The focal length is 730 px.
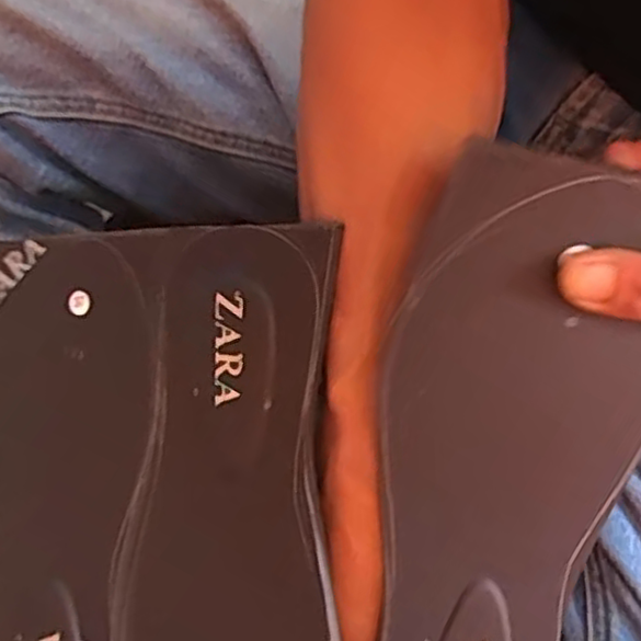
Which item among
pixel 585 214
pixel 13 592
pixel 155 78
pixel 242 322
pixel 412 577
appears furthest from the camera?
pixel 155 78

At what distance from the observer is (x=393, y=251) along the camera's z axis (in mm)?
281

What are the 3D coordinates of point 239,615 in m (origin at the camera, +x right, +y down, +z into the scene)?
(-0.033, 0.123, 0.300)

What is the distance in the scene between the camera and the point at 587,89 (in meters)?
0.348

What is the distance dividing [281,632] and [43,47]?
0.305 metres

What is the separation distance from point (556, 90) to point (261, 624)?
0.282 metres

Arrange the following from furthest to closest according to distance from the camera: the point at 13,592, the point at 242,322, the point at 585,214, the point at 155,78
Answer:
the point at 155,78 > the point at 13,592 > the point at 242,322 > the point at 585,214

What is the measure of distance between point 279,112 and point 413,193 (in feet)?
0.508

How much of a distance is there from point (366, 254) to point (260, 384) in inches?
2.65

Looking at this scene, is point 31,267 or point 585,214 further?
point 31,267

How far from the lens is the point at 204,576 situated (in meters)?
0.307

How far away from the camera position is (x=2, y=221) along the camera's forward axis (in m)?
0.423

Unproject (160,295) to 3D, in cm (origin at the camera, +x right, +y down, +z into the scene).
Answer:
(-6.6, -0.9, 32.1)

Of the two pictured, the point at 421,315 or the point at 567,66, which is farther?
the point at 567,66

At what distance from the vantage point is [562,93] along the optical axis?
1.174 ft

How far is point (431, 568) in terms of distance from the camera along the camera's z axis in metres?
0.272

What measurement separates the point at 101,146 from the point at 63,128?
2.0 centimetres

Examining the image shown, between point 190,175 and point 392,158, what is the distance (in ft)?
0.591

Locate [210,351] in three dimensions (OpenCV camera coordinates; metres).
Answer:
(-0.044, 0.013, 0.306)

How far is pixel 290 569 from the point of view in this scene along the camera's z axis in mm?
294

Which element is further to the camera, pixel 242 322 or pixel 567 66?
pixel 567 66

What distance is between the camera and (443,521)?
270 mm

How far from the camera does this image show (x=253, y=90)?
40.9cm
